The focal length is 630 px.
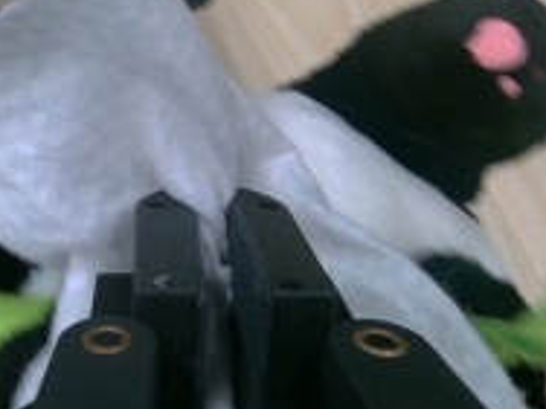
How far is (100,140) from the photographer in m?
0.10

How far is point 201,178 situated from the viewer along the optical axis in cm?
10.8

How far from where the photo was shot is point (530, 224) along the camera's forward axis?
26.0 centimetres

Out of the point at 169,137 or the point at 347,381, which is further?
the point at 169,137

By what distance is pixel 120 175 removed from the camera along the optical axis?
0.339 feet

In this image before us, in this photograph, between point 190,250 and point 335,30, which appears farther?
point 335,30

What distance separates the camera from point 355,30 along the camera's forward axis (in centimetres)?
29.3

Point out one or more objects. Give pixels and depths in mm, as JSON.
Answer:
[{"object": "white wipe", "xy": [94, 117], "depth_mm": 99}]

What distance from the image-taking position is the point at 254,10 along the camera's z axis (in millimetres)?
291

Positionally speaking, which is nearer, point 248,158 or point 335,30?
point 248,158

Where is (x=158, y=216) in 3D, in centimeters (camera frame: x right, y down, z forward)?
(-1.7, 0.2, 9.4)

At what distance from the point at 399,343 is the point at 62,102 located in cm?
6.1

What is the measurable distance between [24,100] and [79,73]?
10mm

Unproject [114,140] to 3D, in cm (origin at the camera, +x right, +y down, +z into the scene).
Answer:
(-2.6, -1.1, 10.2)

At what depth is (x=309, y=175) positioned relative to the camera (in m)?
0.13

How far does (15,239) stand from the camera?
10.0 centimetres

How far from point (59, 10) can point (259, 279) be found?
0.05 m
